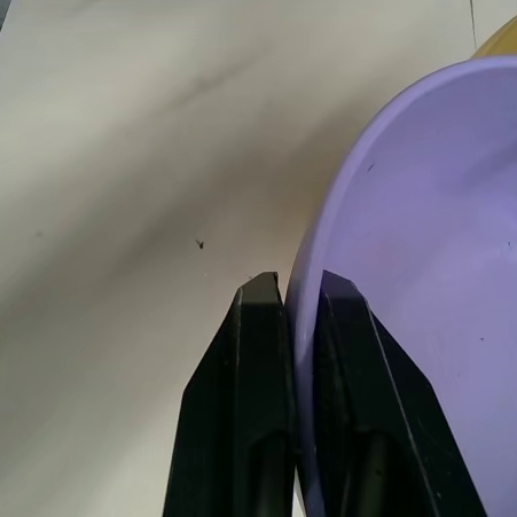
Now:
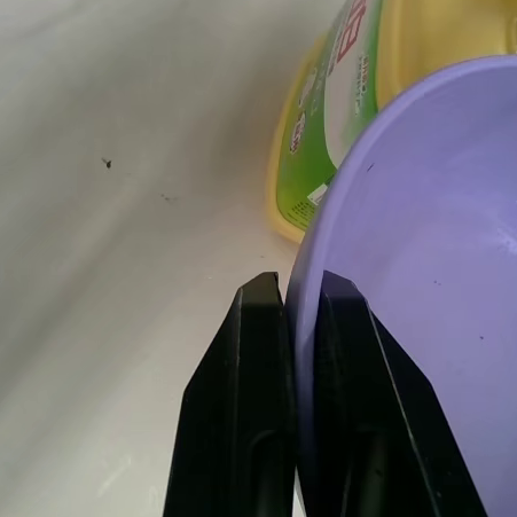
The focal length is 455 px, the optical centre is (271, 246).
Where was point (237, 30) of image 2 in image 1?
[319, 109]
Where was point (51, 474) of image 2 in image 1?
out of view
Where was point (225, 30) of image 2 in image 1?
[307, 109]
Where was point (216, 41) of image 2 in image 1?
[299, 120]
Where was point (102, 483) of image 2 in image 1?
out of view
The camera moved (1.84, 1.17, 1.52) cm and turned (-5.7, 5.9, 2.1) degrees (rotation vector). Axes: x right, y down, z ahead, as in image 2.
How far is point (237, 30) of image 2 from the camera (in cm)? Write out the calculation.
Same point in image 1: (319, 109)
Lens distortion: small
Without the rotation = (319, 109) rotated by (5.7, -5.9, -2.1) degrees = (267, 58)
Shift in x = 267 - 237 = 30 px
Pixels from centre = 267 - 271 = -4 px
Depth = (focal length * move right - pixels from centre * move ahead) / shift = (455 * 1.84 - (-4) * 1.52) / 30 = (837.2 - (-6.08)) / 30 = 843.28 / 30 = 28.1 cm
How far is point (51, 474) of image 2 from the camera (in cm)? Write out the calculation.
Same point in image 1: out of view, so can't triangulate
Depth: about 20.1 cm
